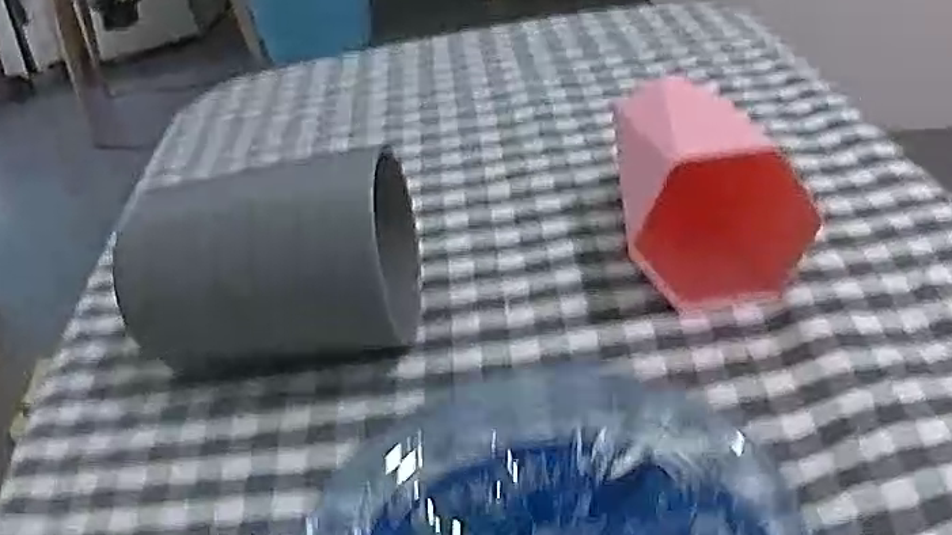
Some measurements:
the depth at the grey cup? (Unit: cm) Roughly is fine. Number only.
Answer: 26
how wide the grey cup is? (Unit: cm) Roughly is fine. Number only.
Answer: 7
